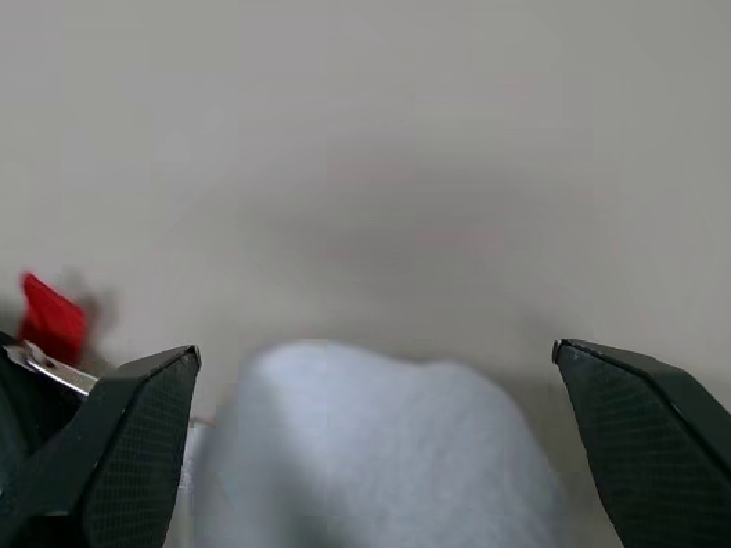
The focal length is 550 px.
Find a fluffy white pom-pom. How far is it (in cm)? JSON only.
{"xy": [375, 489], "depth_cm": 8.9}
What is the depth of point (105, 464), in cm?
6.4
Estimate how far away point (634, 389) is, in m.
0.08
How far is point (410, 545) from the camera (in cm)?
8.5
